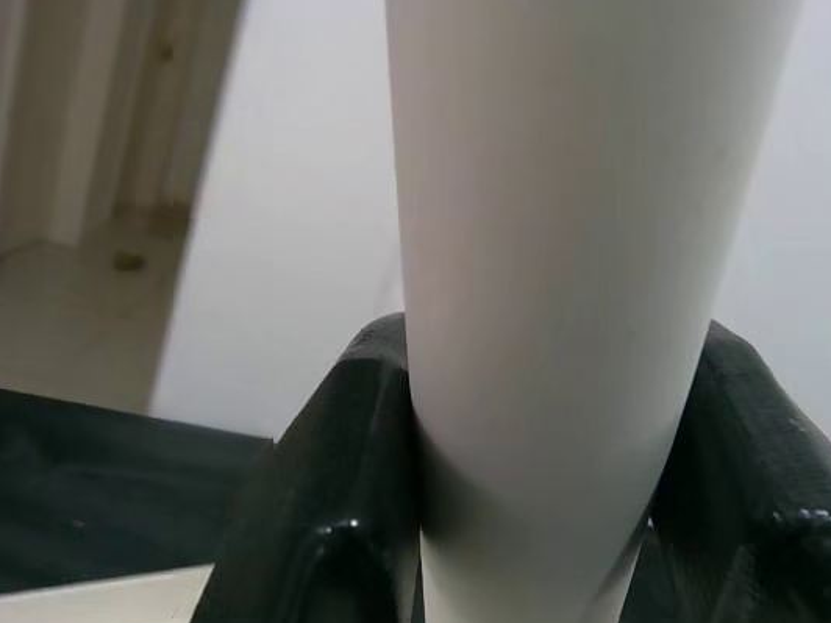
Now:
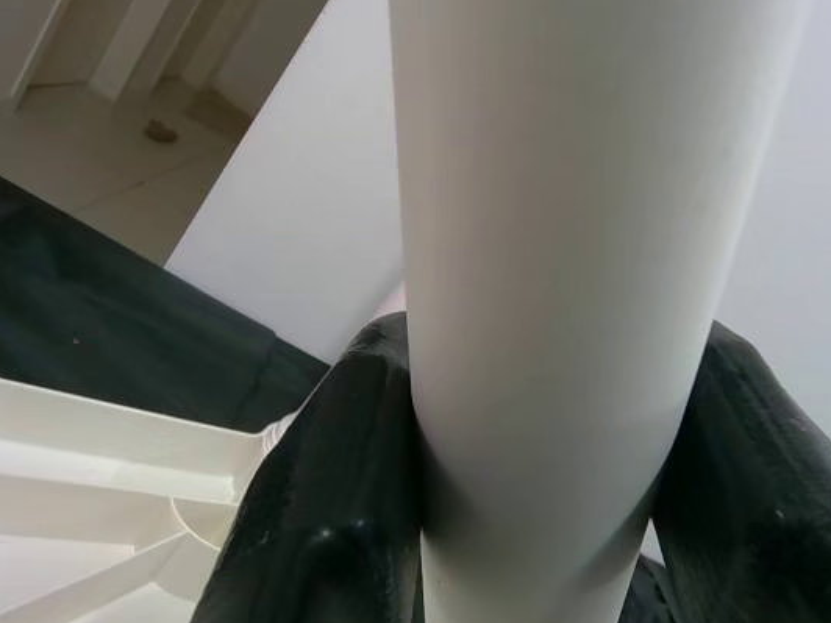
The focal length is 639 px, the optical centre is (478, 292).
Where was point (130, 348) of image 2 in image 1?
[138, 511]
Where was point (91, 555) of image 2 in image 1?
out of view
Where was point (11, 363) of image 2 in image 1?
[24, 570]
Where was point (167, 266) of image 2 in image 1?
[154, 413]
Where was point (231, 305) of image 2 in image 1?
[225, 429]
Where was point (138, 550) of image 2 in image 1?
out of view
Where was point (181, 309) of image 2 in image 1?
[178, 452]
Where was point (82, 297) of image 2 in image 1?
[78, 477]
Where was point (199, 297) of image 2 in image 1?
[192, 433]
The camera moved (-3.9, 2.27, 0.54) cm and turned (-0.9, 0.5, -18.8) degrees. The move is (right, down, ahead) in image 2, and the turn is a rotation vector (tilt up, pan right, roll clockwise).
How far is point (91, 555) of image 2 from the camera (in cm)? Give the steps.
In image 1: out of view, so can't triangulate
Depth by eye ≈ 27.5 cm
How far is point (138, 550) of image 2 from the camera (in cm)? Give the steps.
In image 1: out of view, so can't triangulate
Depth by eye ≈ 28.5 cm
